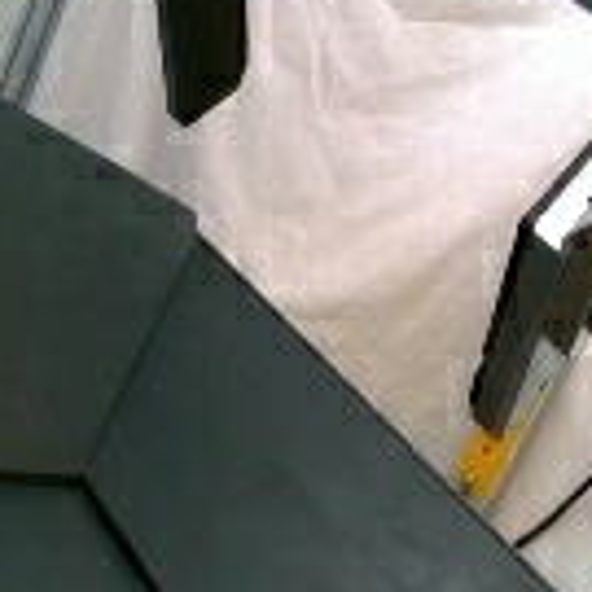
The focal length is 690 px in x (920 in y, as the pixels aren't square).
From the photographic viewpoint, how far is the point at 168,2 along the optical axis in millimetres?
190

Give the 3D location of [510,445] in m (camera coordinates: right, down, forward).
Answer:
(0.175, 0.092, 0.555)

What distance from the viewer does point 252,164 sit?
0.753 m

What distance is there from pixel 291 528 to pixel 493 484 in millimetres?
179

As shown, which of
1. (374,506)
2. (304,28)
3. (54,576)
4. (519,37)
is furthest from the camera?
(304,28)

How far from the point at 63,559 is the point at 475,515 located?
0.955 ft

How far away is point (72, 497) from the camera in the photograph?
500 millimetres

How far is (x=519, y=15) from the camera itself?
666 millimetres

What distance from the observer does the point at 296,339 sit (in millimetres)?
594

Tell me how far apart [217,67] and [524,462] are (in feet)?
1.523

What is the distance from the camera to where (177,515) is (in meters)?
0.493

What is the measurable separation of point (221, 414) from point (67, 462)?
12.0 cm

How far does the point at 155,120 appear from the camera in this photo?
0.868 m

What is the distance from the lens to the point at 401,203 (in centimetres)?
66.2

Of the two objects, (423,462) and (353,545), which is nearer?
(353,545)

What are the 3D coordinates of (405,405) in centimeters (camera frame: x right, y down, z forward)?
(9.8, 7.4, 61.2)

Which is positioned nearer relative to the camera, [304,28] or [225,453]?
[225,453]

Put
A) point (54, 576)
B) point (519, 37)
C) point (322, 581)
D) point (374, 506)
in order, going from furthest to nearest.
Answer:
1. point (519, 37)
2. point (374, 506)
3. point (322, 581)
4. point (54, 576)

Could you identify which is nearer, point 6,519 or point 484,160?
point 6,519

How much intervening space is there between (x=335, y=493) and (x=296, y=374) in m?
0.093

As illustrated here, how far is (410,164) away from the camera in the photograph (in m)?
0.672

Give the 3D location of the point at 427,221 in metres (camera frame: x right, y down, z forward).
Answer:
(0.122, -0.051, 0.643)

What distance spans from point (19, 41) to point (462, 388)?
29.36 inches
